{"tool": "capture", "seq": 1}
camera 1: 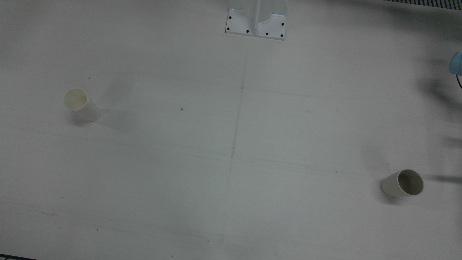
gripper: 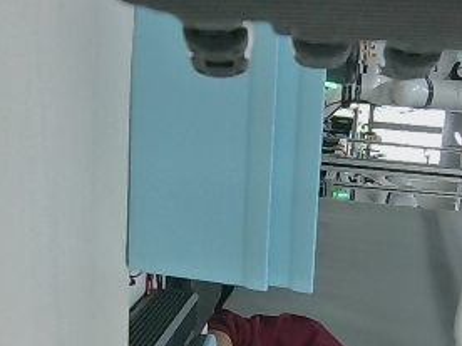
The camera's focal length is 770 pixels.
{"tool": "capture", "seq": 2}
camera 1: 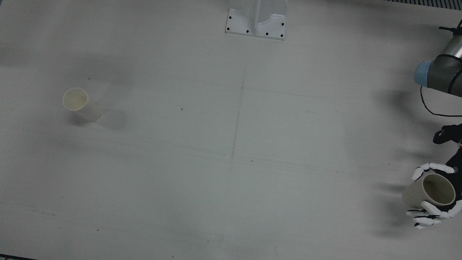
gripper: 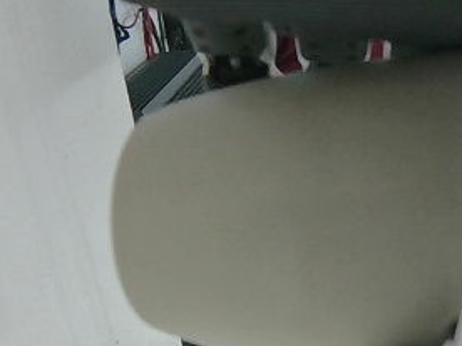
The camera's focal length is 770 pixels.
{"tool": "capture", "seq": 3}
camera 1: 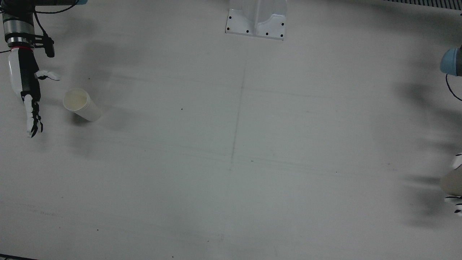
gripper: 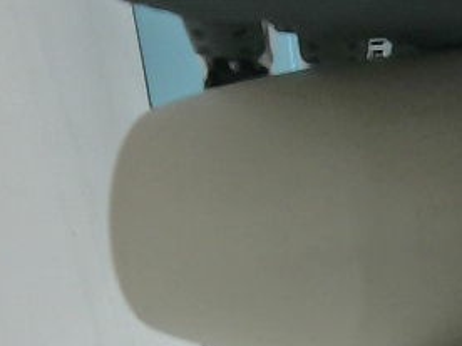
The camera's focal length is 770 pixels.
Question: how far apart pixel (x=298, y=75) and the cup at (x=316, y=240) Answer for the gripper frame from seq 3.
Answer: About 3.1 centimetres

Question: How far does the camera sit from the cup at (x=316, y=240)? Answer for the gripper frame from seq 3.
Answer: About 11.5 centimetres

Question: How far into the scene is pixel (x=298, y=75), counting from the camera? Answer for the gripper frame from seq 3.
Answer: About 13.1 centimetres

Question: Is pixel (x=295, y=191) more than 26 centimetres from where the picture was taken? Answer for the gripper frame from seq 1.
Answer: Yes

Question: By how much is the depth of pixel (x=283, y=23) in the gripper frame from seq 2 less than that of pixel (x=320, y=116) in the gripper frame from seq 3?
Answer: 2.1 centimetres

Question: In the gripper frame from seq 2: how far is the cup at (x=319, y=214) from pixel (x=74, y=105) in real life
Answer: About 32.9 centimetres

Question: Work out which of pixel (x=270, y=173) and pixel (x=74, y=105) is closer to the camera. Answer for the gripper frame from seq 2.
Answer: Pixel (x=270, y=173)

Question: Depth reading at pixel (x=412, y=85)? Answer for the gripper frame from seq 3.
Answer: About 11.7 centimetres

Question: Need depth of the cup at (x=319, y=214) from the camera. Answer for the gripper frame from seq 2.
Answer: About 11.6 centimetres

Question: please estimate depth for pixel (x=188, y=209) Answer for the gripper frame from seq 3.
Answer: About 13.0 centimetres

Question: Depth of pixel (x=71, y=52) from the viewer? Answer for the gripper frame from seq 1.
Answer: About 45.6 centimetres

